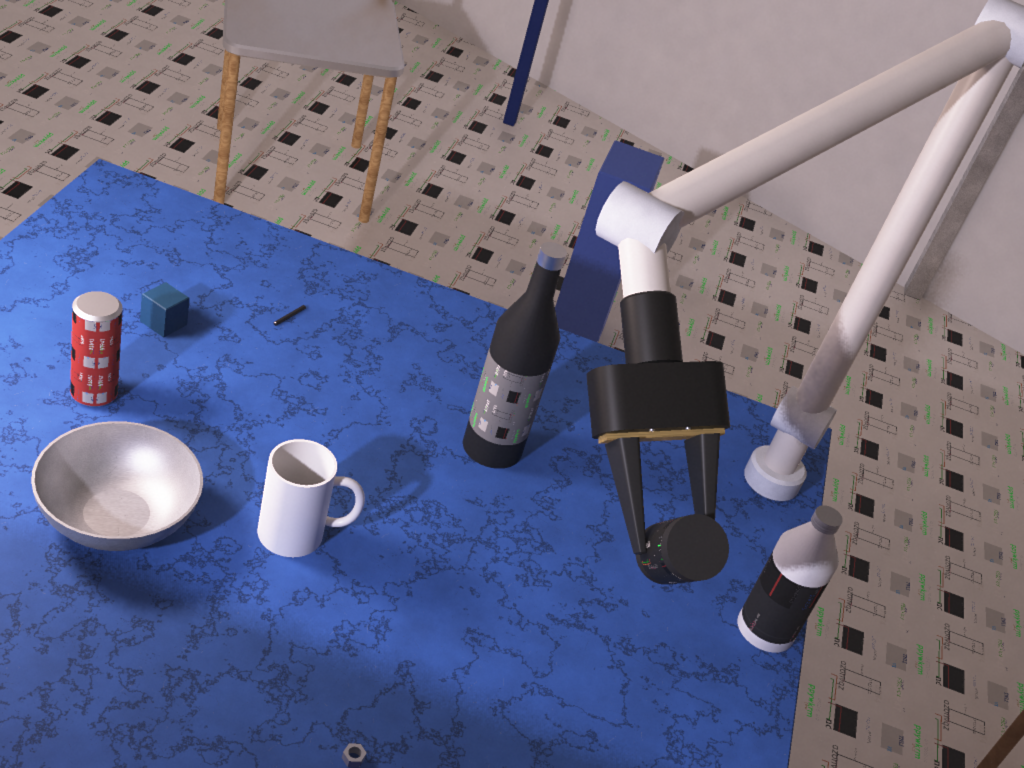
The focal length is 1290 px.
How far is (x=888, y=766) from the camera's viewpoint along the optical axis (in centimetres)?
245.9

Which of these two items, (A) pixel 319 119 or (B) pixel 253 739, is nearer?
(B) pixel 253 739

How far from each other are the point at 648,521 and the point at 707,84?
8.746 ft

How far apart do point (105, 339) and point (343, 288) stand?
41.9cm

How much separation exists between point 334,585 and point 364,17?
227.6 cm

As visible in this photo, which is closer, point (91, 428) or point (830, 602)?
point (91, 428)

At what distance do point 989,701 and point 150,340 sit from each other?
1.908m

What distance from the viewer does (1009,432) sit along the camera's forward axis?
134.08 inches

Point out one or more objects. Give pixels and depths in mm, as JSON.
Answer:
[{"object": "mug", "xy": [301, 506], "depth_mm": 1342}]

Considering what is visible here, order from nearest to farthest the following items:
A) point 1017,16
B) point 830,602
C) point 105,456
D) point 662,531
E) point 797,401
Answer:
point 662,531 < point 1017,16 < point 105,456 < point 797,401 < point 830,602

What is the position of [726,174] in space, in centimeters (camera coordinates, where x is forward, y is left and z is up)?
(119.9, -19.9, 19.5)

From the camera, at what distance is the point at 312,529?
1.374m

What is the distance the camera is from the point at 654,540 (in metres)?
1.107

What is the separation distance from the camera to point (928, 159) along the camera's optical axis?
1411 mm

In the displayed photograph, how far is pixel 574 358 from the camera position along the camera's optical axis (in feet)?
5.838

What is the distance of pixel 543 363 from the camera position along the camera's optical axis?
1.477m

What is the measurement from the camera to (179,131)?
140.40 inches

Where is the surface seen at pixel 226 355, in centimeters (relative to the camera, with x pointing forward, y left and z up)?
(161.4, 35.7, 3.6)
